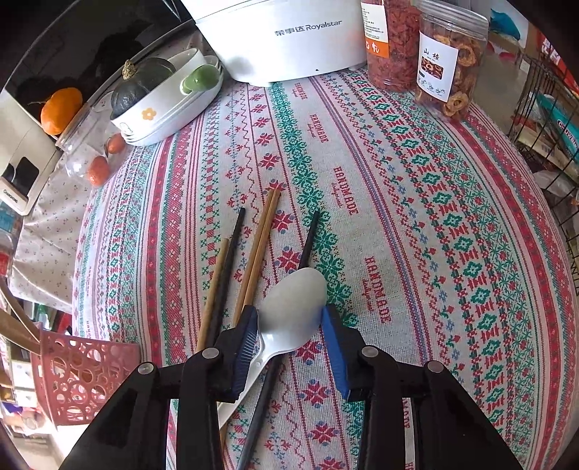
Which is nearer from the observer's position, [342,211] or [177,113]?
[342,211]

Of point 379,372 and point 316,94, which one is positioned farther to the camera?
point 316,94

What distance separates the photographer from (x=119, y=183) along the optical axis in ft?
0.766

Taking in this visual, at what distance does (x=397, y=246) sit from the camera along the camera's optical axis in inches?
4.94

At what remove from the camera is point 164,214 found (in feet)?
0.603

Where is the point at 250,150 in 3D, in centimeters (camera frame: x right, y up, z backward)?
(-3.6, 9.1, -18.0)

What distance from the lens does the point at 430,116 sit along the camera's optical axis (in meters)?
0.148

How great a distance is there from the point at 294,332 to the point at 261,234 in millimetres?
68

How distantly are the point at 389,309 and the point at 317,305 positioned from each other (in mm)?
42

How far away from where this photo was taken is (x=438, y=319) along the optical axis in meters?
0.105

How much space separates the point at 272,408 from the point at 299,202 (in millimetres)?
137

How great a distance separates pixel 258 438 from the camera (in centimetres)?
10.7

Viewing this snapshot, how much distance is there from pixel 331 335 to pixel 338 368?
2.0cm

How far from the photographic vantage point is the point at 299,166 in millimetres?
160

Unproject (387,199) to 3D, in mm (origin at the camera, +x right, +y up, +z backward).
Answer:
(64, 37, -136)

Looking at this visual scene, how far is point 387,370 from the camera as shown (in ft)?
0.212

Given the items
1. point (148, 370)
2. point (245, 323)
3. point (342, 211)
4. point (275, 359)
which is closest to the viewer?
point (148, 370)
